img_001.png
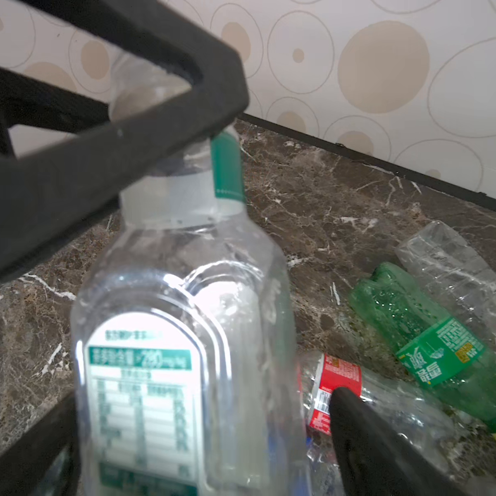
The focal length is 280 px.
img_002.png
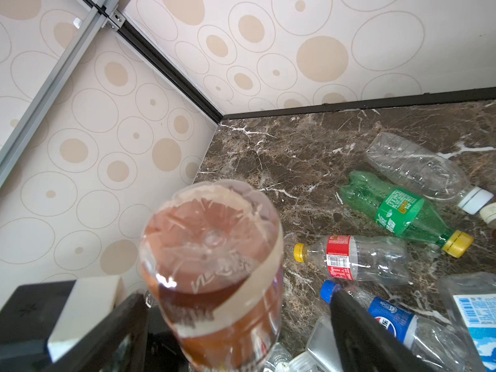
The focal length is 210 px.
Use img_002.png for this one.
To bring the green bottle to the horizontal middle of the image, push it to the left.
